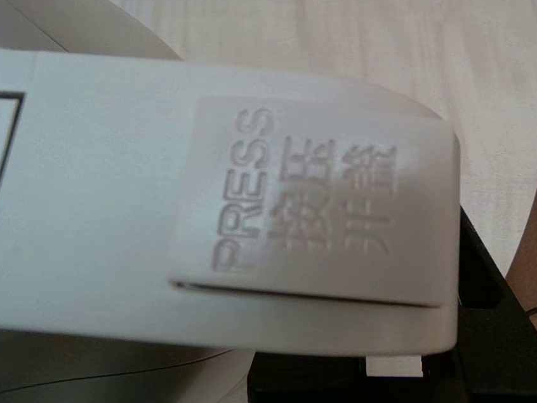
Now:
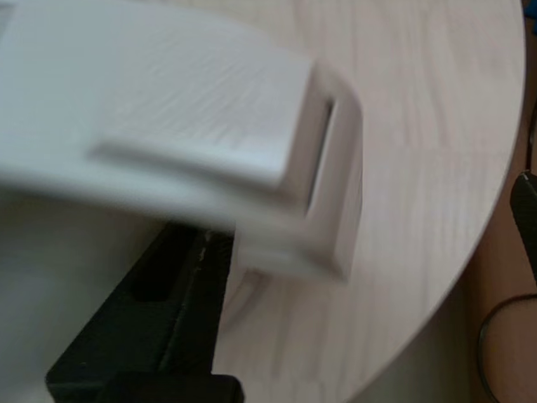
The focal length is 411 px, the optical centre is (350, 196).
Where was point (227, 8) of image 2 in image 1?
[226, 28]
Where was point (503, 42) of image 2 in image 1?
[526, 54]
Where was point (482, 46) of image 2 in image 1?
[503, 60]
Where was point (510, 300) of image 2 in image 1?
[531, 311]
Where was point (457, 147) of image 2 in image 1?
[479, 174]
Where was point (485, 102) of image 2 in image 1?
[509, 122]
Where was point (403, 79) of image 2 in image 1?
[418, 100]
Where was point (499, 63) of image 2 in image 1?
[523, 79]
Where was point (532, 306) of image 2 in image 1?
out of view
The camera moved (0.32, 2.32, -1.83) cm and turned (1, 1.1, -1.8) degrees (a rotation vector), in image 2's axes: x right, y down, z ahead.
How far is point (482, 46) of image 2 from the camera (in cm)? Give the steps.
In image 1: (503, 60)
Lens distortion: small
Corrected for the turn = (503, 60) rotated by (-1, -1.1, 1.8) degrees = (497, 74)
Shift in y = 74 - 46 = 28 px
Pixels from centre = 74 - 196 = -122 px
Depth = (focal length × move down - pixels from centre × move ahead) / shift = (411 × 2.32 - (-122) × (-1.83)) / 28 = (953.52 - 223.26) / 28 = 730.26 / 28 = 26.1 cm
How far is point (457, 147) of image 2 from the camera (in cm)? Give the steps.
In image 1: (479, 174)
Lens distortion: small
Corrected for the turn = (479, 174) rotated by (-1, -1.1, 1.8) degrees = (471, 185)
Shift in y = 185 - 147 = 38 px
Pixels from centre = 185 - 196 = -11 px
Depth = (focal length × move down - pixels from centre × move ahead) / shift = (411 × 2.32 - (-11) × (-1.83)) / 38 = (953.52 - 20.13) / 38 = 933.39 / 38 = 24.6 cm
